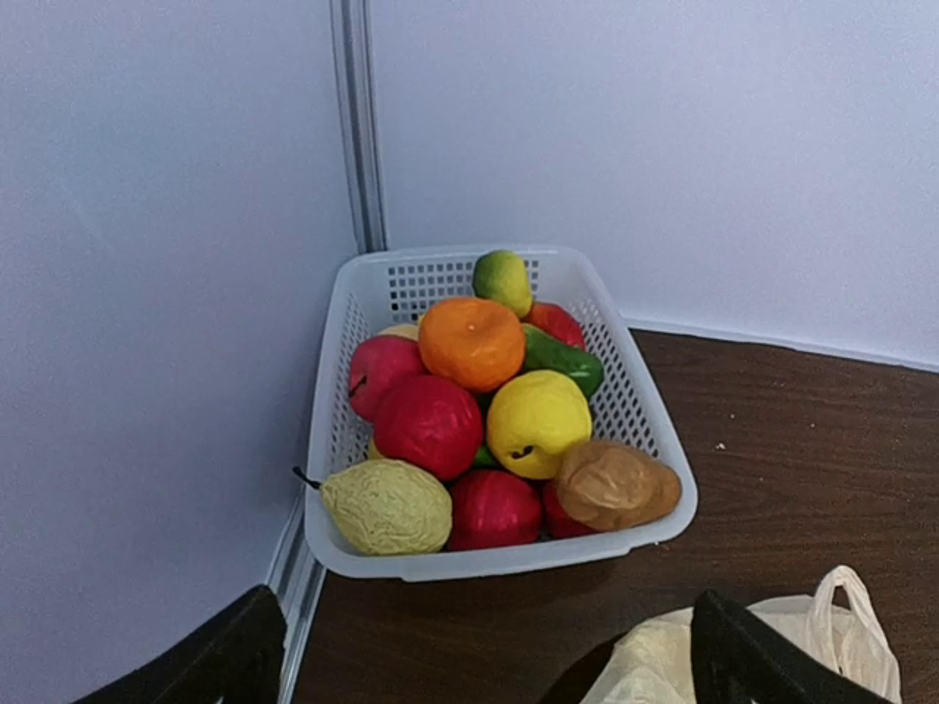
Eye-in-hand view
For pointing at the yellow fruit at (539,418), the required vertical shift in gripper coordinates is down.
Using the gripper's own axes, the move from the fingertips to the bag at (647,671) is 10 cm right, 18 cm down and 9 cm forward.
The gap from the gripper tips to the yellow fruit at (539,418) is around 24 cm.
